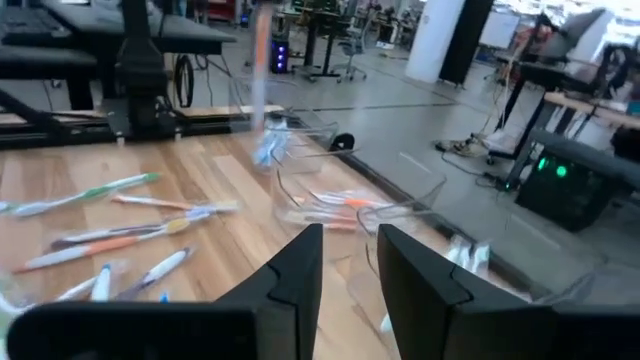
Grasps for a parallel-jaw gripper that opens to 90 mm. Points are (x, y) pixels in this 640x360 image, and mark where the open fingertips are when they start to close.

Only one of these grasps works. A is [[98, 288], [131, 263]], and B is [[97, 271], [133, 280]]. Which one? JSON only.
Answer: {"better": "B", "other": "finger_hits_object"}

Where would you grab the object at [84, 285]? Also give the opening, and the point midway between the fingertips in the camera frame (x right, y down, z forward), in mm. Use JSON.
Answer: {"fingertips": [[86, 276], [130, 285]], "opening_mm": 49, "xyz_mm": [-233, 110, 354]}

